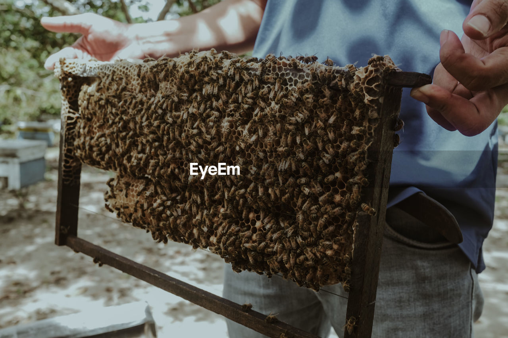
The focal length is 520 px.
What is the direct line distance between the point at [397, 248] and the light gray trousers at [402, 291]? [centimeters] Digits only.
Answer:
5
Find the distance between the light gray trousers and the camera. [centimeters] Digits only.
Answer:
65
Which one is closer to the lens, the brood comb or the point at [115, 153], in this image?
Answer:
brood comb
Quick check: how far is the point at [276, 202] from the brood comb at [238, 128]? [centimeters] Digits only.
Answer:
10
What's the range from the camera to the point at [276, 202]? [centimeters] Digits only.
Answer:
59
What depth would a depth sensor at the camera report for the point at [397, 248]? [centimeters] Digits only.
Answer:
65
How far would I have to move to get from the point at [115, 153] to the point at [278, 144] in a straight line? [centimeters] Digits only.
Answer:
28
